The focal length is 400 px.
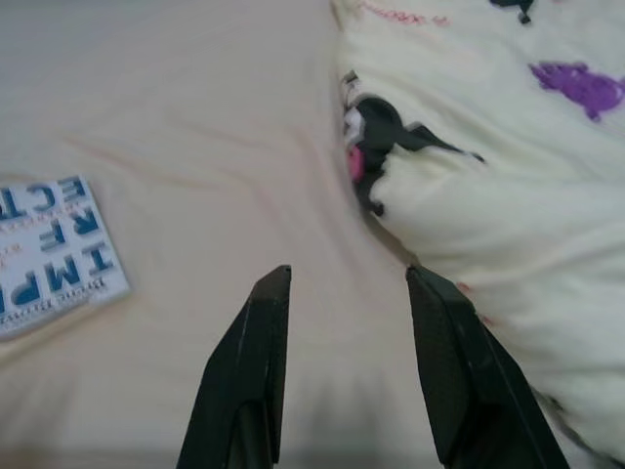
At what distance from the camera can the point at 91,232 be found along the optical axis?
0.45 m

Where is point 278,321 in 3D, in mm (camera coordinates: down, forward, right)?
(19, 82, -7)

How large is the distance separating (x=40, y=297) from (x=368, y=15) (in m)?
0.55

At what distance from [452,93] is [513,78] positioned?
0.08 meters

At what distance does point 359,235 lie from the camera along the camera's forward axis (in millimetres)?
417

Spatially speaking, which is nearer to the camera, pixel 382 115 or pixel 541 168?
pixel 541 168

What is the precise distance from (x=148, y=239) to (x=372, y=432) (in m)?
0.31

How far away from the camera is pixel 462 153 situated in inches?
15.94

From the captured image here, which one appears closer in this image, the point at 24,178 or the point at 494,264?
the point at 494,264

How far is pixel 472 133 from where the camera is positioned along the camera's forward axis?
425 mm

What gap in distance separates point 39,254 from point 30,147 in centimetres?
22.6

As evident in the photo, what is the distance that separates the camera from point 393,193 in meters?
0.36

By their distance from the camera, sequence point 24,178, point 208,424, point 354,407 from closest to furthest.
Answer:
1. point 208,424
2. point 354,407
3. point 24,178

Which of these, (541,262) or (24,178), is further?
(24,178)

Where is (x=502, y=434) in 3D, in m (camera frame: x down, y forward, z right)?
(0.034, 0.067, 0.032)

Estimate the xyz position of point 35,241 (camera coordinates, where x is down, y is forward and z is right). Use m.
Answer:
(0.011, 0.436, -0.304)

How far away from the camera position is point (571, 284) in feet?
0.88

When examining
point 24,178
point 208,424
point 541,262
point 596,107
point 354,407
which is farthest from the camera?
point 24,178

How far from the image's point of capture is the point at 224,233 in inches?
17.53

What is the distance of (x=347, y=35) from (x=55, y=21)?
65.3 cm

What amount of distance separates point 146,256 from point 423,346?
40.0cm

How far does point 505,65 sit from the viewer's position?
1.587 ft

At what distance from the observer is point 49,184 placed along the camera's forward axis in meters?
0.48
